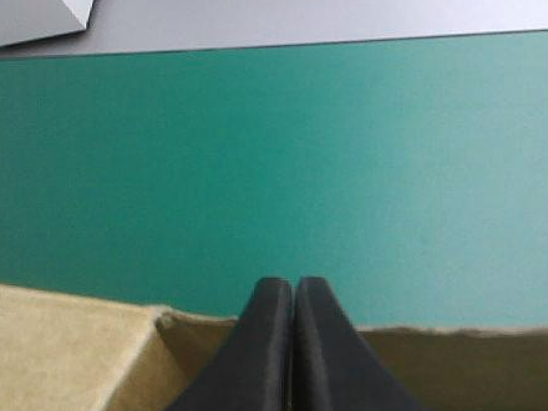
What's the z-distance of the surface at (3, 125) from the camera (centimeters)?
The depth is 46.8 centimeters.

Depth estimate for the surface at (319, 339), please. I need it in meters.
The surface at (319, 339) sits about 0.095 meters away.

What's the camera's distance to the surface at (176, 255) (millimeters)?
The depth is 369 millimeters.

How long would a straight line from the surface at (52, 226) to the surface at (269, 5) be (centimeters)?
Straight line: 118.4 centimeters.

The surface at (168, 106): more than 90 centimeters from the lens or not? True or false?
False.

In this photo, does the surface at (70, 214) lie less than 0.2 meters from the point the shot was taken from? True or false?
False.

